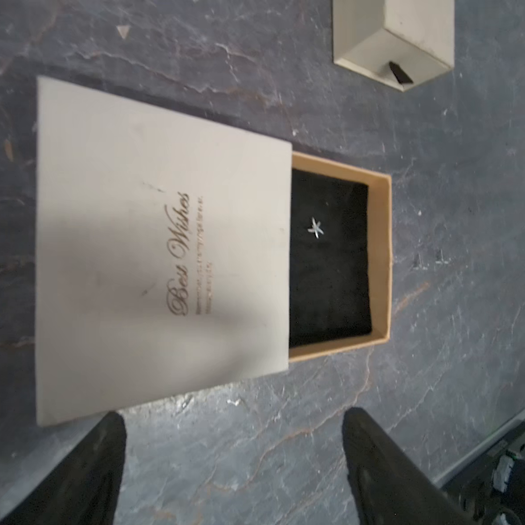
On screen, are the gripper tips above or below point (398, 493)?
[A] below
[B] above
[B]
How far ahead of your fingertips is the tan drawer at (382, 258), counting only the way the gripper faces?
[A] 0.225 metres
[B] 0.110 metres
[B]
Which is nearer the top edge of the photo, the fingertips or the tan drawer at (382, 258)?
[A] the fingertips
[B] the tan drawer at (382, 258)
[B]
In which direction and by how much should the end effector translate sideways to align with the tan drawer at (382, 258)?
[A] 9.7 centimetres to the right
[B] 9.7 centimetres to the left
[A]
